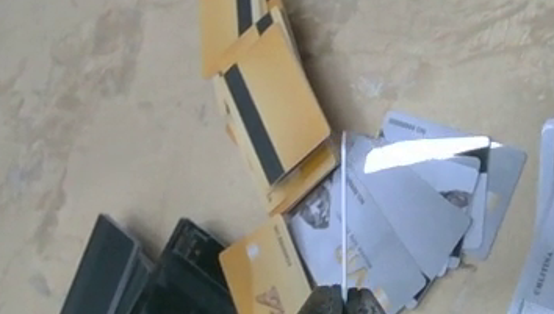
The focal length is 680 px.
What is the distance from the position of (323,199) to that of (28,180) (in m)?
0.351

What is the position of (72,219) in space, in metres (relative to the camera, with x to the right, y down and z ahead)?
(-0.161, 0.051, 0.562)

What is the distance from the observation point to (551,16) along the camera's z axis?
30.7cm

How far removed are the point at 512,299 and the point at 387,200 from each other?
93mm

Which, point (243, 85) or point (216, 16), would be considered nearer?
point (243, 85)

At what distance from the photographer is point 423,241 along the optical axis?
326 mm

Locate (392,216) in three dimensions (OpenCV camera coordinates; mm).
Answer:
(59, 30, 341)

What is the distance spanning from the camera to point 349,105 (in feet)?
1.255

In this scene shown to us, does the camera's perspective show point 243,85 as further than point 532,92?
Yes

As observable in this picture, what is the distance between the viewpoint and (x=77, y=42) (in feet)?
2.043

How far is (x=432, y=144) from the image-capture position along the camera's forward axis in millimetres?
336

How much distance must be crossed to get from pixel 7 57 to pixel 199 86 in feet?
1.060

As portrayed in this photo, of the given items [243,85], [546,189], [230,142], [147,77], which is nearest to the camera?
[546,189]

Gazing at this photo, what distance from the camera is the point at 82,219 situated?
55.1 centimetres

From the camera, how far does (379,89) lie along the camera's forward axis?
37.0 cm

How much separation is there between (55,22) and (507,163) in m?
0.488

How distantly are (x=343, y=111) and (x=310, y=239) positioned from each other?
0.074 meters

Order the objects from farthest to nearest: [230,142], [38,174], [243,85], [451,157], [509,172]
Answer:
[38,174] > [230,142] > [243,85] > [451,157] > [509,172]

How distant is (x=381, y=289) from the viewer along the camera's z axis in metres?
0.336

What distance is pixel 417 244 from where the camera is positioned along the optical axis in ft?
1.073

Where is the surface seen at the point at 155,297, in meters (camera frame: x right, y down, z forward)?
(-0.074, 0.088, 0.431)

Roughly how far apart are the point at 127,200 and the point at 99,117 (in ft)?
0.296
